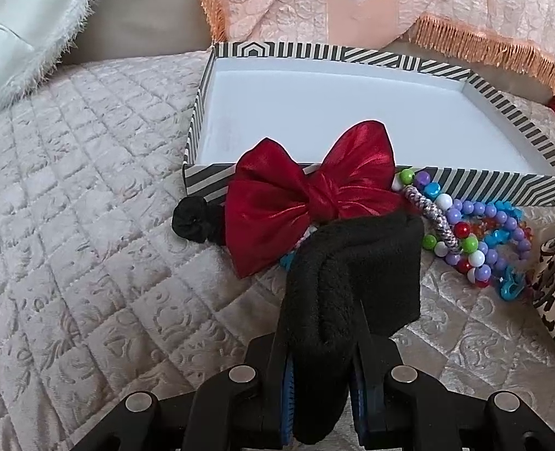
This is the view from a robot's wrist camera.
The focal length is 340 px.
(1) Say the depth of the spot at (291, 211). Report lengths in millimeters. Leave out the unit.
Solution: 164
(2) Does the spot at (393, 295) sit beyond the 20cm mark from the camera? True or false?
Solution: False
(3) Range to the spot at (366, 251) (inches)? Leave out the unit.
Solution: 4.6
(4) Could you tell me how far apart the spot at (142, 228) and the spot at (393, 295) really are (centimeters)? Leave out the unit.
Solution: 14.6
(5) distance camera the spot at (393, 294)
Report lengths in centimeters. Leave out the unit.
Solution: 12.7
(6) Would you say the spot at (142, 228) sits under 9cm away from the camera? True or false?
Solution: False
